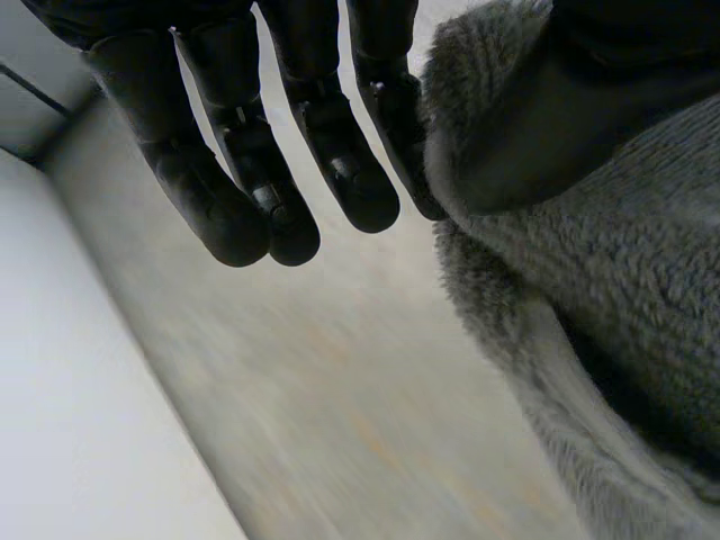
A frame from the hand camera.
If I drew a straight line from pixel [254, 406] to pixel [330, 234], how long would it be, in cm? Reply in plain English. That's roughly 30.5 cm.
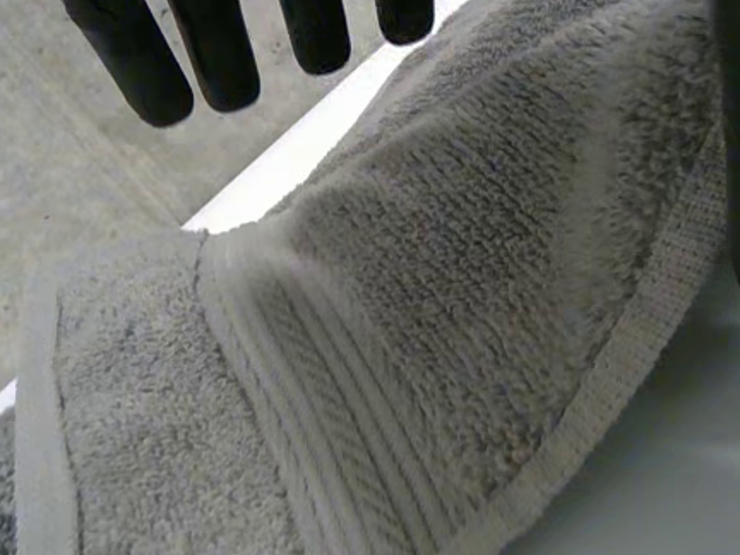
If I drew a straight line from pixel [0, 280] to pixel [216, 146], how long would it be, in cm? Reply in plain English. That's roughly 23.2 cm.
